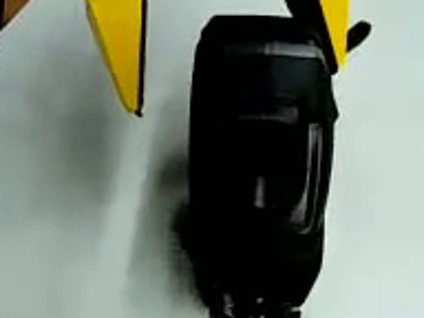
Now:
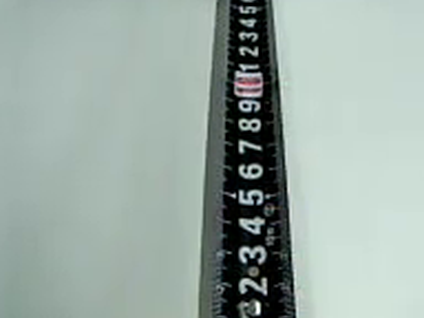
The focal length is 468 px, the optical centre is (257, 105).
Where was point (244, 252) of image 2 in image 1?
out of view
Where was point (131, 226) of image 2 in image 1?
out of view
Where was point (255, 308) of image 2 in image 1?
out of view
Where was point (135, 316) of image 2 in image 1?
out of view
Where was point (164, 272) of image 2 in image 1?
out of view
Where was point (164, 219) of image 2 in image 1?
out of view
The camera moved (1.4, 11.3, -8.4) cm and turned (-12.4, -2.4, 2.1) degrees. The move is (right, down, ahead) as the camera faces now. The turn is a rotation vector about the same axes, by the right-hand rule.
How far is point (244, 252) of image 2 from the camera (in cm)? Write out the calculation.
Same point in image 1: out of view, so can't triangulate
Depth: about 13.4 cm
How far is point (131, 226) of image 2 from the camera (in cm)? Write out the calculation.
Same point in image 1: out of view, so can't triangulate
Depth: about 15.4 cm
